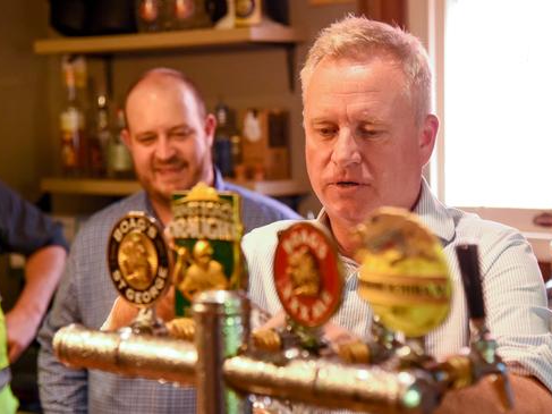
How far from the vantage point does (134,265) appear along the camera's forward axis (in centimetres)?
105

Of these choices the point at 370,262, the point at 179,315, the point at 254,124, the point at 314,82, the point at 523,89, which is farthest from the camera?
the point at 254,124

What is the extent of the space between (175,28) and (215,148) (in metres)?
0.46

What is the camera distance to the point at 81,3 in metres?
4.07

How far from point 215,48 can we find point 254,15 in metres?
0.45

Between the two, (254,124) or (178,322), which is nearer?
(178,322)

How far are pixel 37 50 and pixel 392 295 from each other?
11.3ft

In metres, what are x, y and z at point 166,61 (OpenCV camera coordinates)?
(-0.41, -0.55, 4.12)

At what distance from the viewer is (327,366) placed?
2.93 ft

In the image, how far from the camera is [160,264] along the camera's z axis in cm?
103

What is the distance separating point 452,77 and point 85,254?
1176mm

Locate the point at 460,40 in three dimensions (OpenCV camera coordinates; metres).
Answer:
(0.53, -0.47, 3.12)

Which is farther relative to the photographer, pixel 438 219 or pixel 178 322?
pixel 438 219

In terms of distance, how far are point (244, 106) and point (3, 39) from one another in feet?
3.87

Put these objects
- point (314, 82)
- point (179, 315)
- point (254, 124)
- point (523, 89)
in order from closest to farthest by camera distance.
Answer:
point (179, 315) < point (314, 82) < point (523, 89) < point (254, 124)

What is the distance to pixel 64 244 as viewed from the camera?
348 cm

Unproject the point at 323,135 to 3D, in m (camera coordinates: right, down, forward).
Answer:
(0.06, -0.10, 1.49)

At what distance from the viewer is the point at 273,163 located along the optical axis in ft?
11.9

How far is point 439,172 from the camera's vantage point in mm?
3161

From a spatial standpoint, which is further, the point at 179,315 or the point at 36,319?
the point at 36,319

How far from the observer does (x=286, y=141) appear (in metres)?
3.65

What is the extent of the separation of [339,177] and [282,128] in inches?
86.8

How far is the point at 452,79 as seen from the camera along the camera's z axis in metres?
3.15
